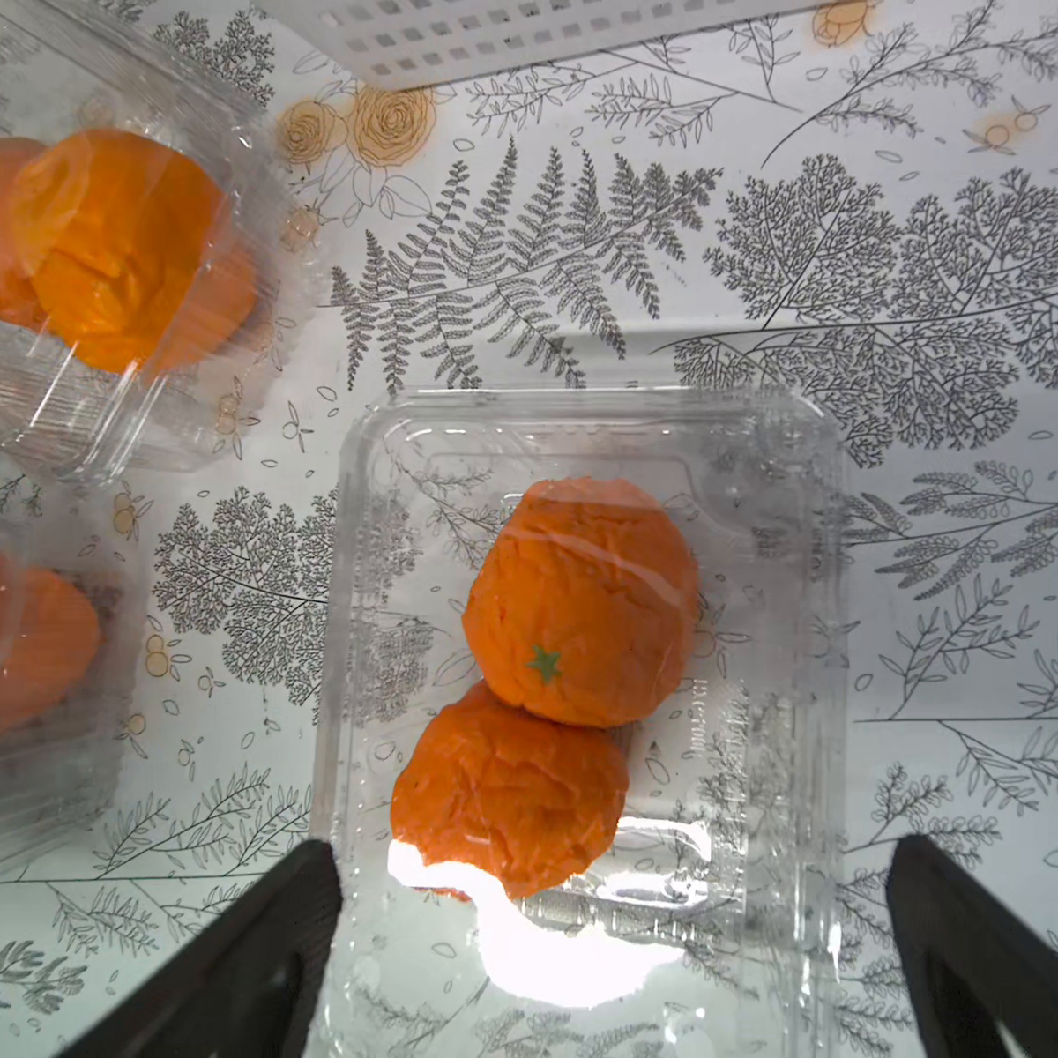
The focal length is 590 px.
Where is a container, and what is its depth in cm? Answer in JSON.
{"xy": [670, 953], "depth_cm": 19.4}
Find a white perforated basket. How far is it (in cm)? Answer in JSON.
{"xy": [399, 41], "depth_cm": 21.8}
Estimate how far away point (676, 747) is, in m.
0.200
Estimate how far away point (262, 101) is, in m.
0.261
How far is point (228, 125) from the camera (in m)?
0.264
